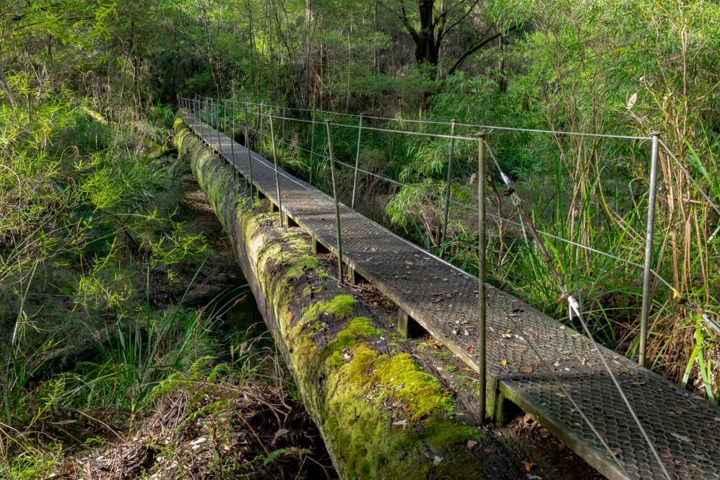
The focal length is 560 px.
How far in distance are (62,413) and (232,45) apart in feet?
34.9

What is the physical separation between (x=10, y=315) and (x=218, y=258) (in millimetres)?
2575

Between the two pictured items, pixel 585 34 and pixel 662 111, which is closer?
pixel 662 111

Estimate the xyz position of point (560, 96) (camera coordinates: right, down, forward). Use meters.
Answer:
(1.52, -1.08, 4.33)

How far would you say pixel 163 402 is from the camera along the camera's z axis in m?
2.84

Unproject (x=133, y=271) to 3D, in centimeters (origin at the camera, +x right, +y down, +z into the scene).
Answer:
(-267, 38, 653)

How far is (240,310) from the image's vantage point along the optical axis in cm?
597

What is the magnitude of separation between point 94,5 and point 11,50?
0.84m

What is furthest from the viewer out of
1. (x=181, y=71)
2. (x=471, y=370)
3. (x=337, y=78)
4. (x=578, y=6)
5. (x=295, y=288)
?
(x=181, y=71)

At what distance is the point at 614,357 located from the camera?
2.03 meters

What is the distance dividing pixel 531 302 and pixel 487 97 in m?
5.57

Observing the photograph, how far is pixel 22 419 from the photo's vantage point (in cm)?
287

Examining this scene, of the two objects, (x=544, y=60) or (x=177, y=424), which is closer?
(x=177, y=424)

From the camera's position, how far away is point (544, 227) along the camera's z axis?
3.13m

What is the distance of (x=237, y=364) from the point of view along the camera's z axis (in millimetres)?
4463

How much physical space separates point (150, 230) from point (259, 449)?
18.3 feet

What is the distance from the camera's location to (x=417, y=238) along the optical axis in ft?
19.7

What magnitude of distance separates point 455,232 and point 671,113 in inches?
126

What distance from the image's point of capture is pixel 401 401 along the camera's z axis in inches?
75.4

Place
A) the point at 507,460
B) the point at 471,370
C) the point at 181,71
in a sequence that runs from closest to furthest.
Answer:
the point at 507,460 → the point at 471,370 → the point at 181,71

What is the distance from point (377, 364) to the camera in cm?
219

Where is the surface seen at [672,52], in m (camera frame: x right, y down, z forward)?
(2.07, -1.24, 3.83)

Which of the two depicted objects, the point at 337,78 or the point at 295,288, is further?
the point at 337,78
